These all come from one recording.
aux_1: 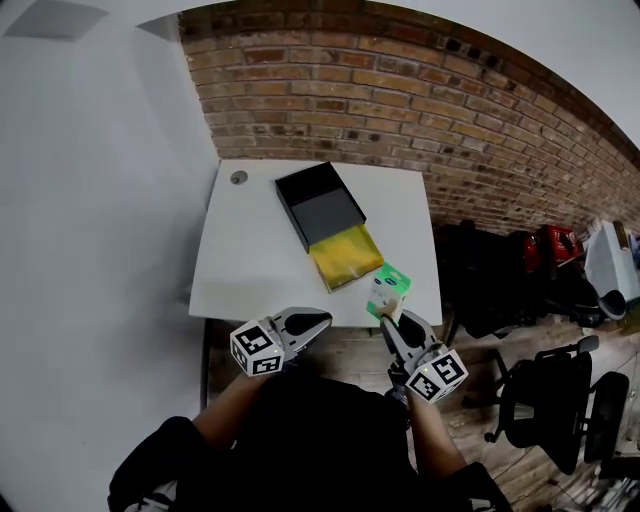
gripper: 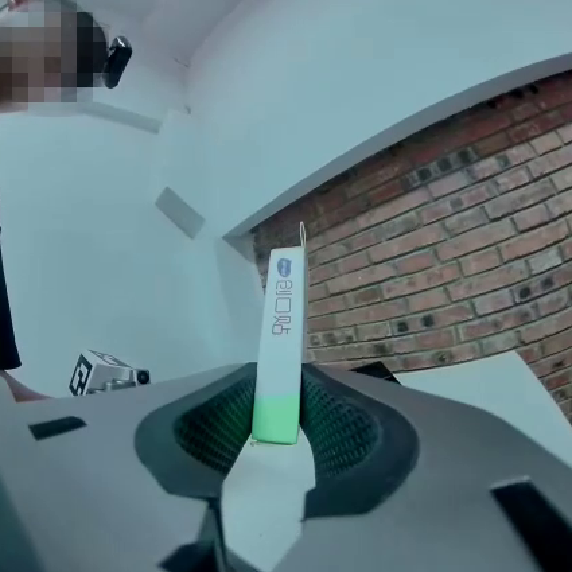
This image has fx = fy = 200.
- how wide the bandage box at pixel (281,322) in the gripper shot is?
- 0.023 meters
